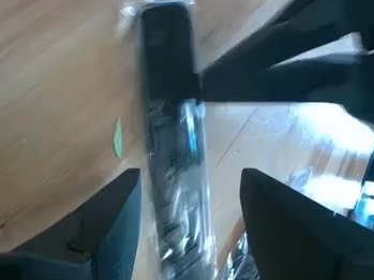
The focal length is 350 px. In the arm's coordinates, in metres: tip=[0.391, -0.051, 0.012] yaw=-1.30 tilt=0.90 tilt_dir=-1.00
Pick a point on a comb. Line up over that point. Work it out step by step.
Comb: pixel (168, 142)
Where the gripper would land: (147, 172)
Error right in the image ≈ 0.011 m
Error up in the image ≈ 0.009 m
Image right, in the arm's axes = (cos(yaw), sin(yaw)) = (cos(-1.30), sin(-1.30)) = (0.267, -0.964)
Image up, in the arm's axes = (-sin(yaw), cos(yaw)) = (0.964, 0.267)
Move = error right × image right + error up × image up = 0.011 × (0.267, -0.964) + 0.009 × (0.964, 0.267) = (0.012, -0.008) m
Target = tip + move = (0.391, -0.051) + (0.012, -0.008) = (0.403, -0.059) m
Distance to move = √(0.012² + (-0.008)²) = 0.014 m
Lined up to begin with (within 0.02 m)? 0.014 < 0.02, so yes
